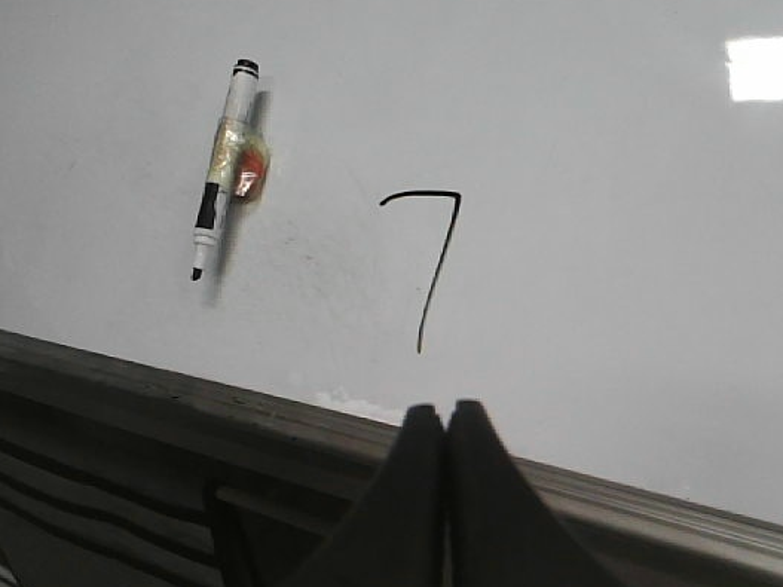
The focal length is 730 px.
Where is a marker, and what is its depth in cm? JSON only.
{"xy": [220, 182], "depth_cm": 42.7}
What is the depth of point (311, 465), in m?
0.394
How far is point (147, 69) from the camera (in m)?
0.520
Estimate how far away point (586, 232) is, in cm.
33.2
